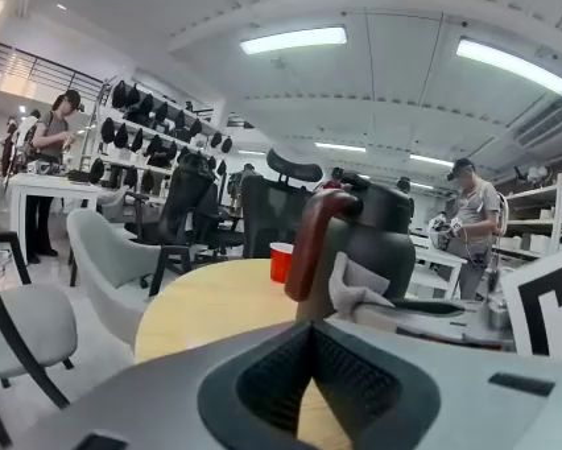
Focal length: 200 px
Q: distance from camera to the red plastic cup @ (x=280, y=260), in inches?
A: 16.9 in or so.
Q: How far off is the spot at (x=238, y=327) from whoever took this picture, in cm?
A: About 25.6 cm.
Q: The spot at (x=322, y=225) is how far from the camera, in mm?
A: The spot at (x=322, y=225) sits about 174 mm away.
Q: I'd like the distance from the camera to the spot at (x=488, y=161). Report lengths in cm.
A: 297.6 cm or so.
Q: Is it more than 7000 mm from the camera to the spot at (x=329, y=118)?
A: no
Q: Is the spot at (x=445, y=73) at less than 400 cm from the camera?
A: yes
